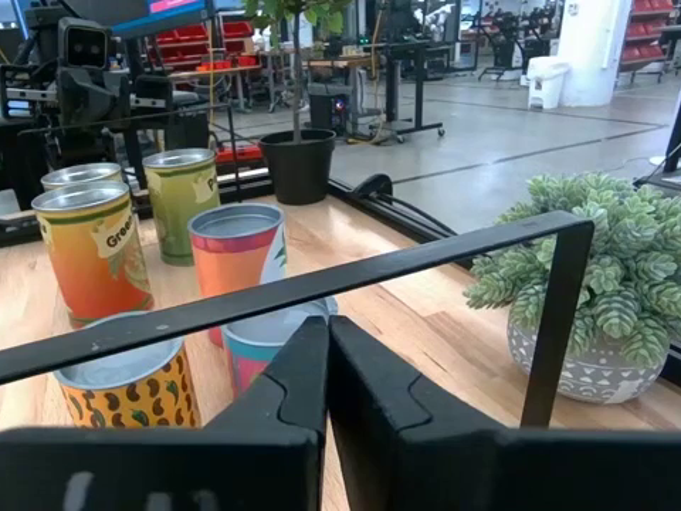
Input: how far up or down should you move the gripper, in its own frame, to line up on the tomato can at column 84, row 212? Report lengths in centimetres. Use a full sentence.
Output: The TCP, moving up or down in the gripper's own frame to center on the tomato can at column 84, row 212, needs to go 2.9 centimetres down.
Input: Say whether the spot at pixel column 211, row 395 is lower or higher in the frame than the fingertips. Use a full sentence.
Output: In the frame, the spot at pixel column 211, row 395 appears lower than the fingertips.
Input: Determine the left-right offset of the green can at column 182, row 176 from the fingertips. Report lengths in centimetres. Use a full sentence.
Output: The lateral offset of the green can at column 182, row 176 from the gripper fingertips is 10.9 centimetres to the left.
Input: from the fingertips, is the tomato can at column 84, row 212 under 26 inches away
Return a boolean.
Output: true
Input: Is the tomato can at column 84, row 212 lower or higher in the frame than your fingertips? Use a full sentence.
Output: In the frame, the tomato can at column 84, row 212 appears higher than the fingertips.
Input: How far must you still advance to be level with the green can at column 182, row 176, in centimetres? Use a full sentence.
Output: Measured along the approach axis, the fingertips are short of the green can at column 182, row 176 by 31.9 centimetres.
